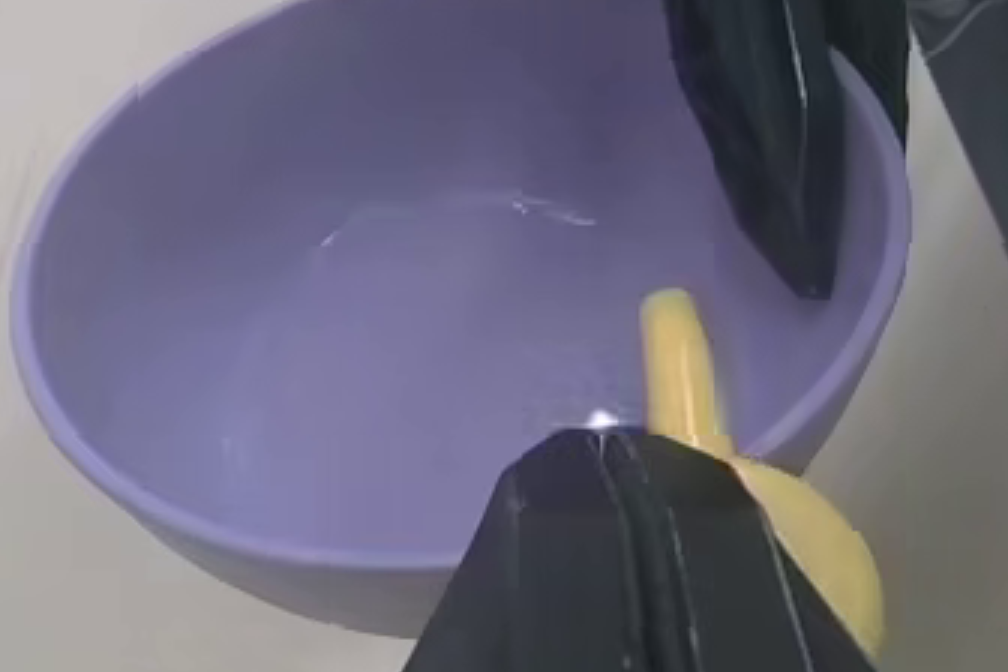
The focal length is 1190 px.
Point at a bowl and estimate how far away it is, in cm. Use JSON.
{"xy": [433, 223], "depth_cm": 24.0}
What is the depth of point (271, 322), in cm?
22.7
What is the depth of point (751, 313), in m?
0.203
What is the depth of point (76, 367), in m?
0.187
